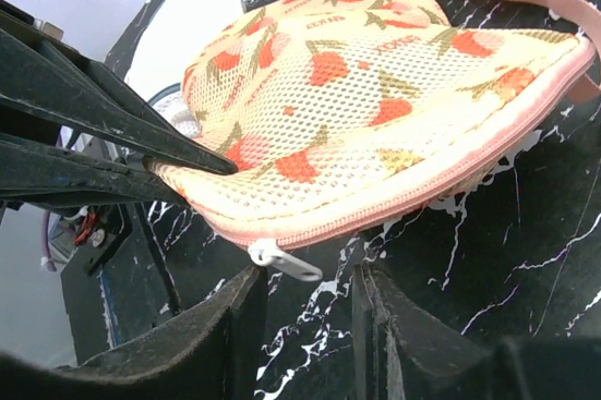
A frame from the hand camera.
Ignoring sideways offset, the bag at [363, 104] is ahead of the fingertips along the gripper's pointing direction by 6 centimeters.
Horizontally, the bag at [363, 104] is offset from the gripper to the right.
